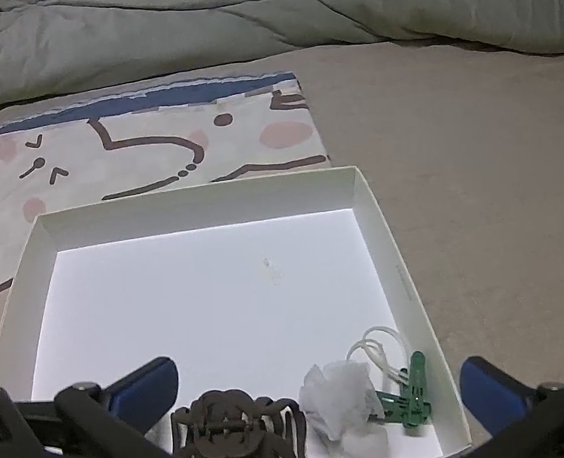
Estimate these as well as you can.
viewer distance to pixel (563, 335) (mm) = 338
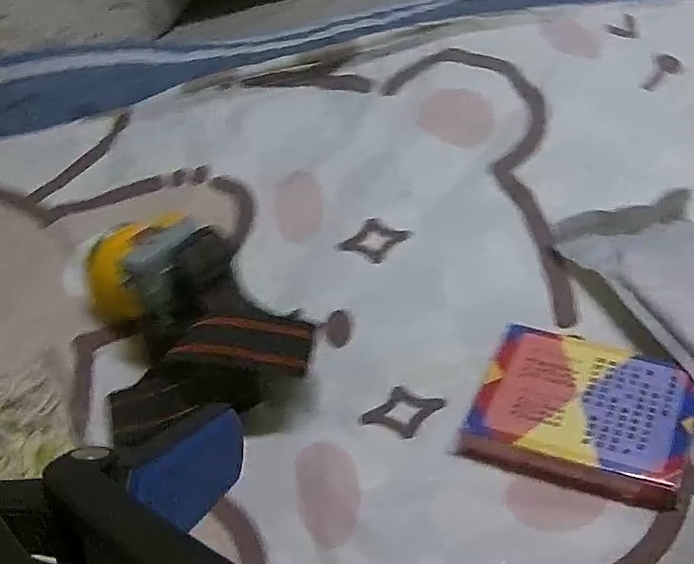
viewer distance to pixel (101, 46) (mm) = 504
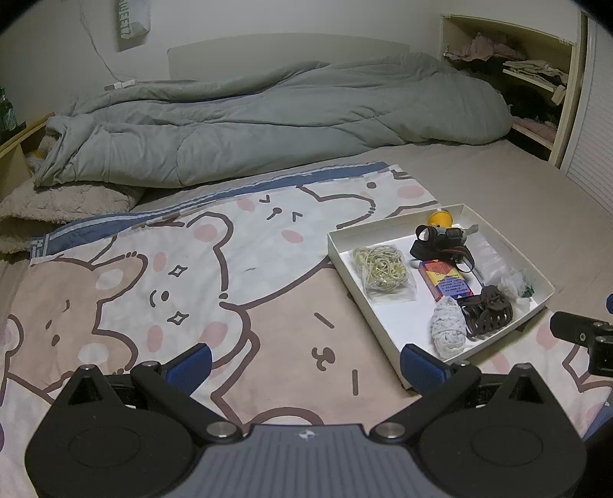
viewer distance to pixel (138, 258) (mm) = 498
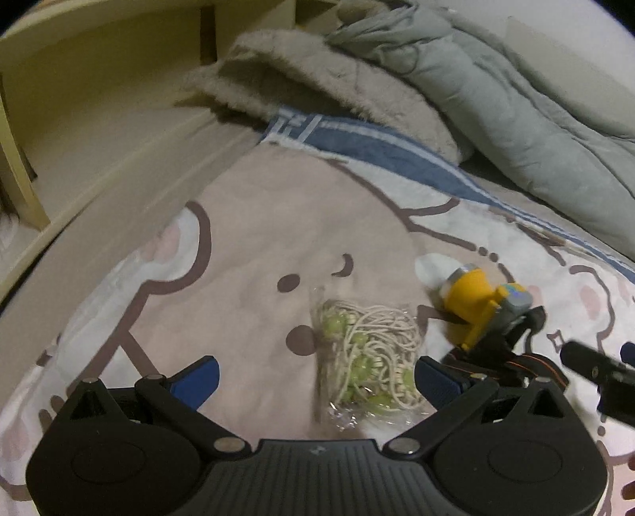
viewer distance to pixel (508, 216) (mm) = 319
